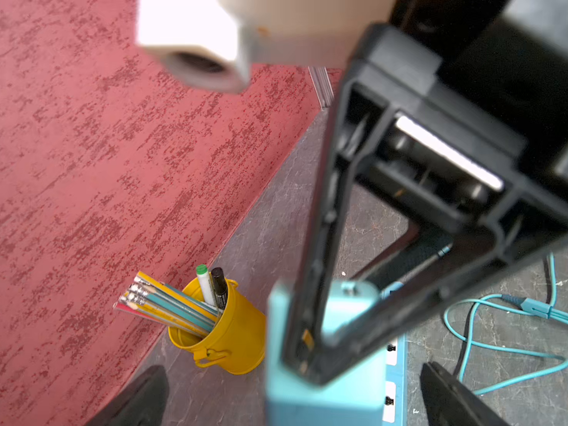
Tell me the distance from the viewpoint to the small teal plug adapter at pixel (322, 408).
1: 13.4 cm
2: 22.1 cm
3: 36.3 cm
4: 8.1 cm
Answer: 4
distance left right from fingers to the small teal plug adapter at pixel (322, 408) (cm)?
Answer: 0.9 cm right
